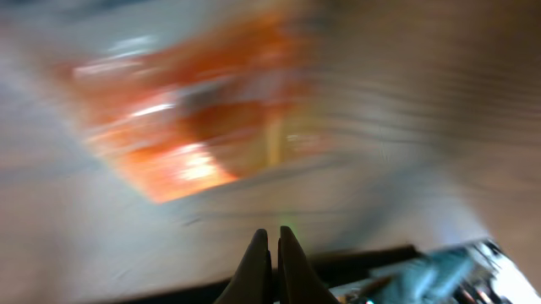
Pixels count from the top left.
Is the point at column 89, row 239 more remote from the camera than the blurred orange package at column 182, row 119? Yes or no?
yes
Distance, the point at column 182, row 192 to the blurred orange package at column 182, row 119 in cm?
4.9 cm
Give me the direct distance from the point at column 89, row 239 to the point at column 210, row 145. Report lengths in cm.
9.2 cm
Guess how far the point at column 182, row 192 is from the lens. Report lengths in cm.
13.5 cm
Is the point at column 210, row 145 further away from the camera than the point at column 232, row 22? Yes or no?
yes
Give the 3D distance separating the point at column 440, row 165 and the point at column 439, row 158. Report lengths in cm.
1.6 cm
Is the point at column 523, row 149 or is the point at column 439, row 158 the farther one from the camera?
the point at column 523, row 149
